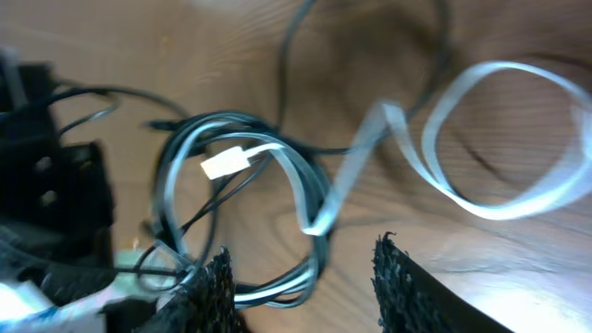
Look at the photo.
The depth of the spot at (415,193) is 22.2 cm.
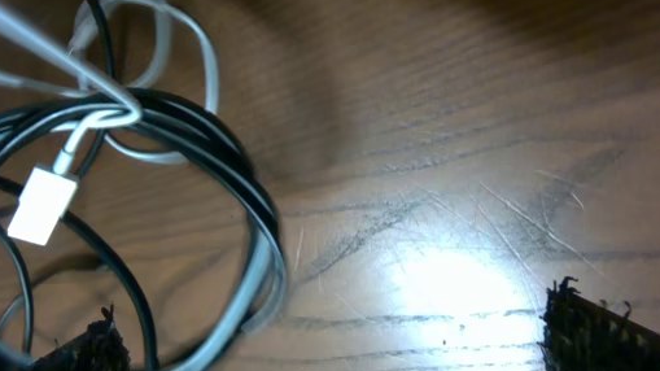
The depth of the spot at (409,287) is 21.0 cm.
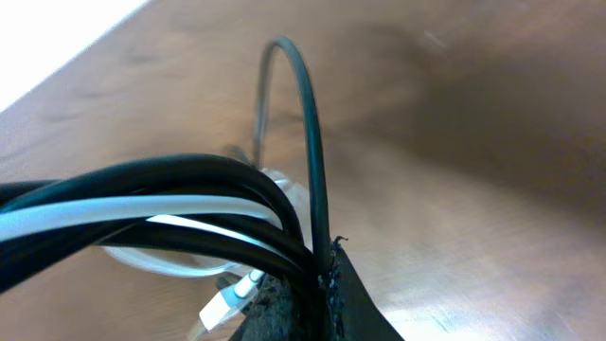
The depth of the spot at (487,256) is 23.3 cm.
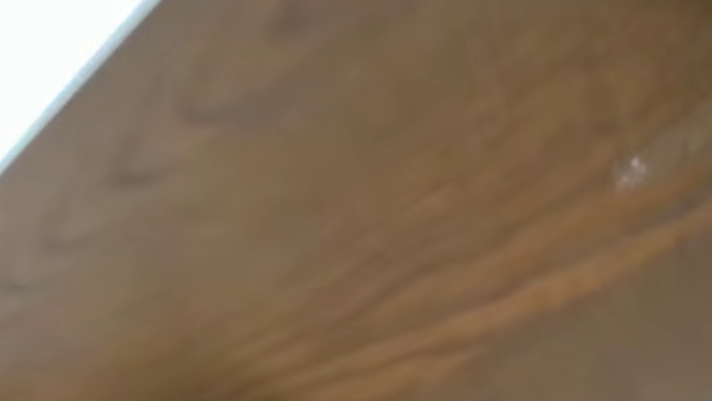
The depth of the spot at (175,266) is 52.0 cm.
